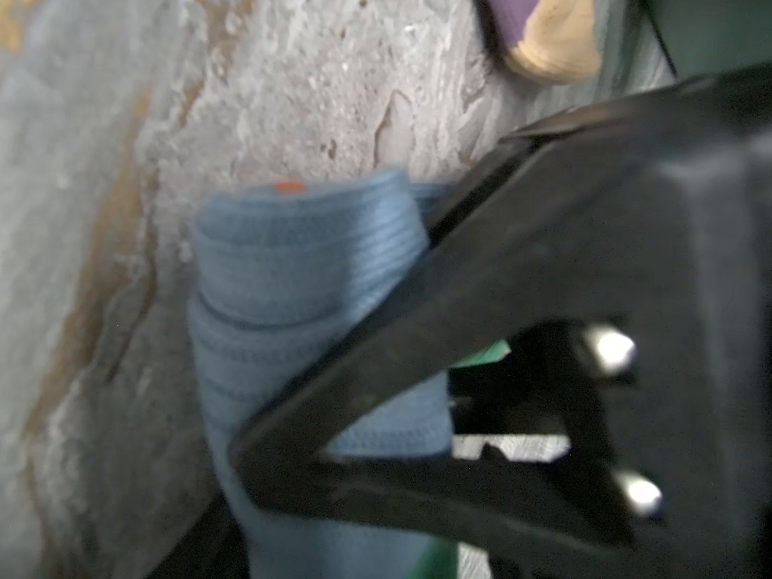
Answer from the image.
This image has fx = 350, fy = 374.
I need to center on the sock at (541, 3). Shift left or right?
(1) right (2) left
1
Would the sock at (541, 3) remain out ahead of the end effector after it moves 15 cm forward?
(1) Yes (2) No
2
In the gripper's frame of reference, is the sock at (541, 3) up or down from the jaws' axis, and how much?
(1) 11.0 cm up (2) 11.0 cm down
1
